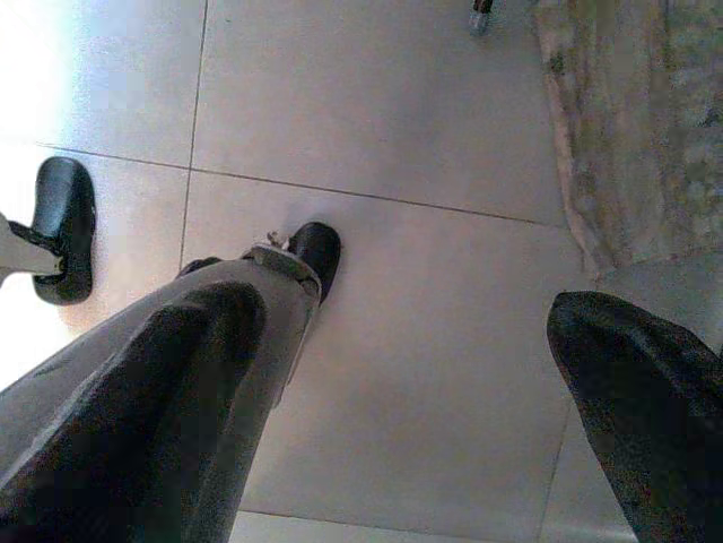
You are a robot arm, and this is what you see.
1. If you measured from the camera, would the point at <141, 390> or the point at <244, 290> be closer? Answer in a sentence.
Between the point at <244, 290> and the point at <141, 390>, the nearer to the camera turns out to be the point at <141, 390>.
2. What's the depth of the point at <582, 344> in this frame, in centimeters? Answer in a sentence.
The point at <582, 344> lies at roughly 8.8 cm from the camera.
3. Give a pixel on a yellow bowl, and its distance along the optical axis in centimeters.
I don't see the yellow bowl anywhere in the frame.
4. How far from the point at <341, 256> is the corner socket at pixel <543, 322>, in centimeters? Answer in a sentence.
This photo doesn't show any corner socket.
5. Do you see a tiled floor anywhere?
yes
